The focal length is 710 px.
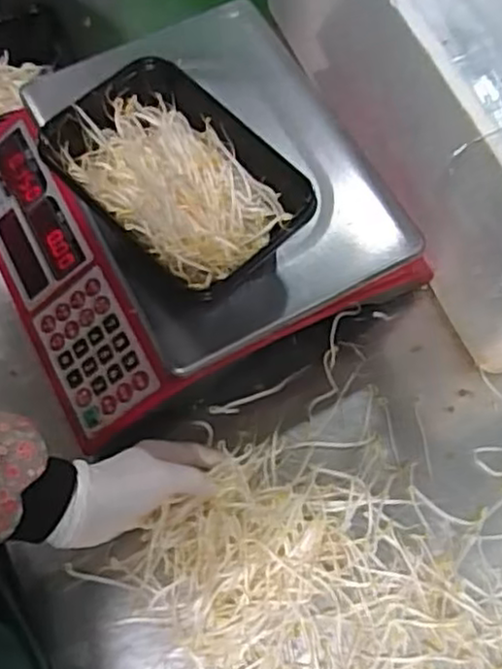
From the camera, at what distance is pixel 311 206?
0.47m

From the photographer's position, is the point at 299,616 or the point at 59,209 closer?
the point at 299,616

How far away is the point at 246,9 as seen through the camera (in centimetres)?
61.3

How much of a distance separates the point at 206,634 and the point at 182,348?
0.21 m

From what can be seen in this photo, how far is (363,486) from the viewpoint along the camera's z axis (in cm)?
57.5

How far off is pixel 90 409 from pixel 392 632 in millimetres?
285

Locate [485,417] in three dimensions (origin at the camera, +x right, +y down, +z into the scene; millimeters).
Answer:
(200, 71, 601)

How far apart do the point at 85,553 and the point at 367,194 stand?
35.9cm

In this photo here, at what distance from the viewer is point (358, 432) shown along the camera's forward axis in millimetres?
595

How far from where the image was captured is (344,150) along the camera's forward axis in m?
0.58

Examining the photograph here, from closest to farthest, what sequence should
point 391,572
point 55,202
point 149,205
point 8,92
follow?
point 149,205 < point 391,572 < point 55,202 < point 8,92

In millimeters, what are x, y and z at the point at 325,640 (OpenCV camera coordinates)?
(56, 227, 524)

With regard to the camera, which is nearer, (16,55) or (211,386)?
(211,386)

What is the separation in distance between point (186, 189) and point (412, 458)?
287 millimetres

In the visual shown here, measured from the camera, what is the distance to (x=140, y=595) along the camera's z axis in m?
0.54

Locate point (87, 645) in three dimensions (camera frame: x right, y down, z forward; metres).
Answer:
(-0.122, 0.233, 0.533)

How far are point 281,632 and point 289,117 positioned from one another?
0.41m

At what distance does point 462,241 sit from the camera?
53.9 centimetres

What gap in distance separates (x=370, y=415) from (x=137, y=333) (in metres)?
0.21

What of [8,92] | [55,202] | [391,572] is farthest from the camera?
[8,92]

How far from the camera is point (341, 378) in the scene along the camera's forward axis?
616 mm

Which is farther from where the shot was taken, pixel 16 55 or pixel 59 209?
pixel 16 55

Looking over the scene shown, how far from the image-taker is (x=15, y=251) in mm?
621
